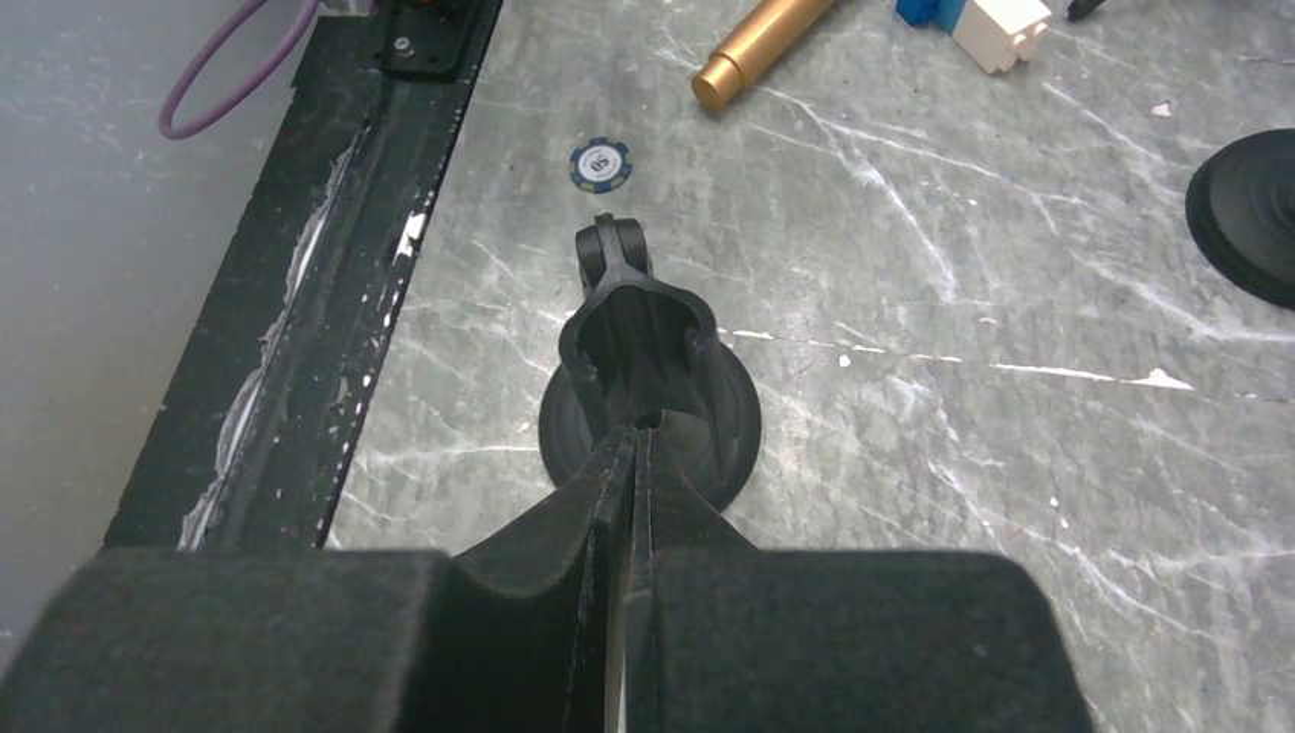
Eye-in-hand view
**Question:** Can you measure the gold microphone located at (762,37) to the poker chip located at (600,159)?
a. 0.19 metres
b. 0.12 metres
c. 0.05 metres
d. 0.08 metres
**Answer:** b. 0.12 metres

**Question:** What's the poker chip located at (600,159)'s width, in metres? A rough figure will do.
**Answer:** 0.04 metres

